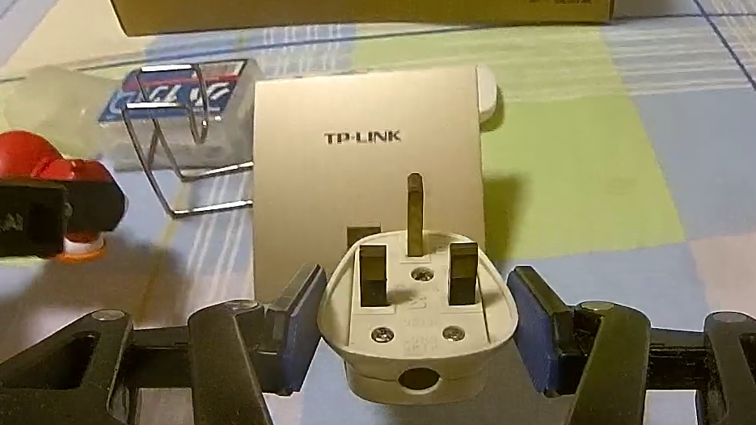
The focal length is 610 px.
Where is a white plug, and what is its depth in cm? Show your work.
Pixel: (416, 310)
Edges: (345, 367), (482, 251)
Apparent size = sqrt((482 - 345)**2 + (367 - 251)**2) = 180 px
Physical size ~ 3.9 cm
Depth = focal length * physical size / apparent size = 610 * 3.9 / 180 = 13.2 cm
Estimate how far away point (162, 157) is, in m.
0.281
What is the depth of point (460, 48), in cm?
34.0
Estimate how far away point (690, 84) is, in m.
0.298
